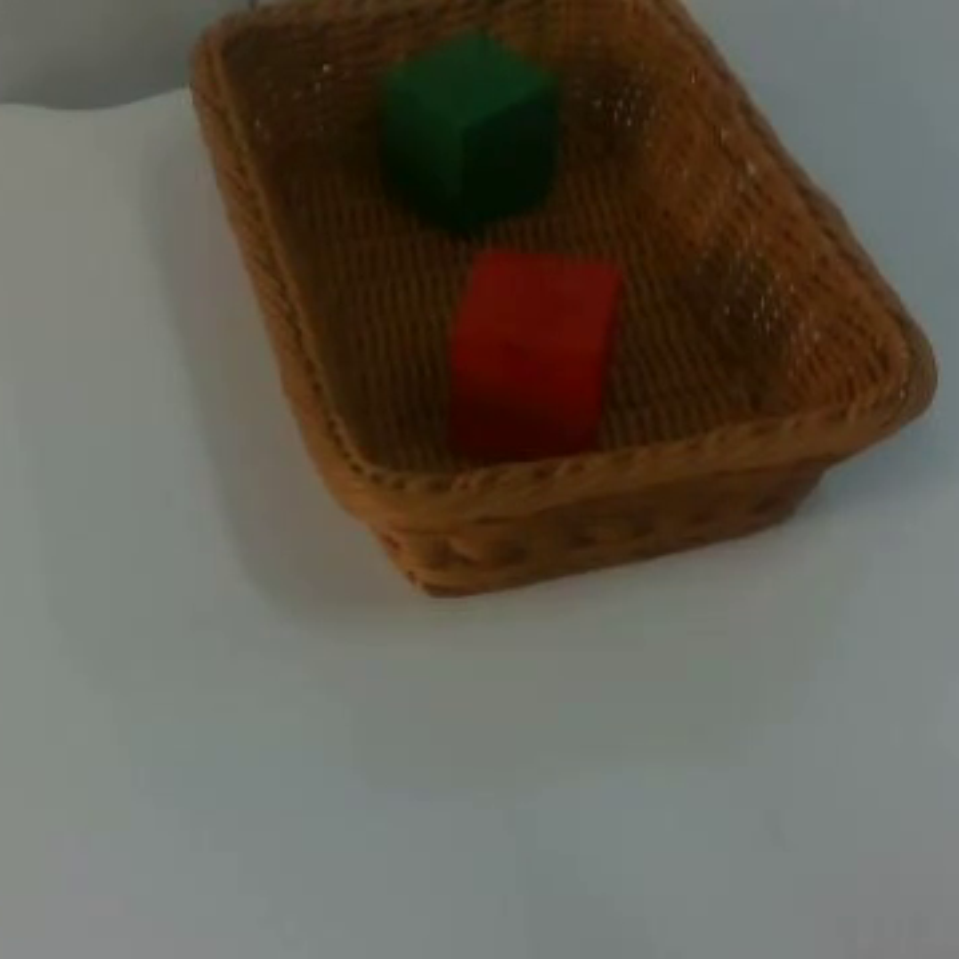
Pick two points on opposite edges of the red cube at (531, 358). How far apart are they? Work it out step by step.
Physical size ≈ 5.1 cm
Endpoints: (450, 347), (608, 370)
Size in the image = √((608 − 450)² + (370 − 347)²) = 160 px
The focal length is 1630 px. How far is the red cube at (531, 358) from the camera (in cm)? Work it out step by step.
Distance from the camera = focal length × physical size ÷ size in the image = 1630 × 5.1 ÷ 160 = 52.0 cm
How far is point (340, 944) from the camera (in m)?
0.451
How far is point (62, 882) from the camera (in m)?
0.465
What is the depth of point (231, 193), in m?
0.574
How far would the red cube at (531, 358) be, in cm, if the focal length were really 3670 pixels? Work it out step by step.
Distance from the camera = focal length × physical size ÷ size in the image = 3670 × 5.1 ÷ 160 = 117.0 cm
